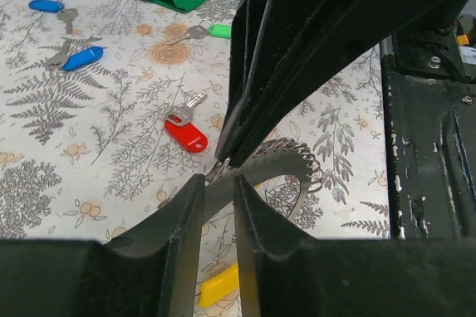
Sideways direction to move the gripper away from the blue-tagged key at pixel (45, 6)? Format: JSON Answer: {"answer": "right"}
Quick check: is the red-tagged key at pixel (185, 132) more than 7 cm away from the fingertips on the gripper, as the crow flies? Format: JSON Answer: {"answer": true}
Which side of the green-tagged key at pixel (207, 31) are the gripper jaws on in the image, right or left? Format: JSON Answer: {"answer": "right"}
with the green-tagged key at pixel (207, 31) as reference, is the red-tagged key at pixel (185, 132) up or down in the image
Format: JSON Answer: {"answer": "down"}
